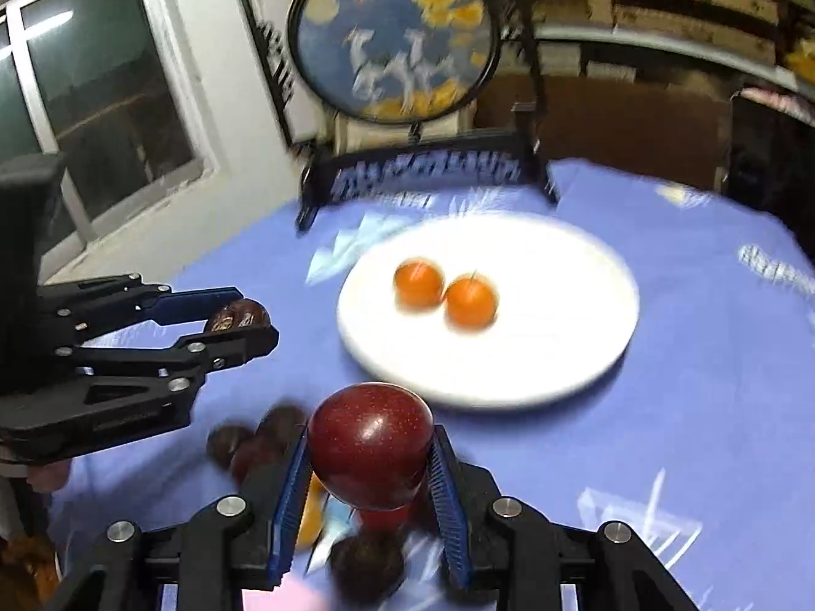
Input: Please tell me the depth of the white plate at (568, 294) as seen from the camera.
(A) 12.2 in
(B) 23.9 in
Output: A
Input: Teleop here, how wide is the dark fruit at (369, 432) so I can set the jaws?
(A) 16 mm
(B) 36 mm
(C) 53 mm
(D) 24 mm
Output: B
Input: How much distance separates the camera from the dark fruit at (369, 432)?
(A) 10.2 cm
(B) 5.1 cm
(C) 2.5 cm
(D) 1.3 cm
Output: A
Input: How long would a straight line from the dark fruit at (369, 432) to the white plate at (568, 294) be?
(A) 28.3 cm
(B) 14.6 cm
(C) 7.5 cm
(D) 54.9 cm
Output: A
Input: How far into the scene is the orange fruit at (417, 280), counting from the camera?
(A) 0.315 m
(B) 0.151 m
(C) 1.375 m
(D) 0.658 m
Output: A
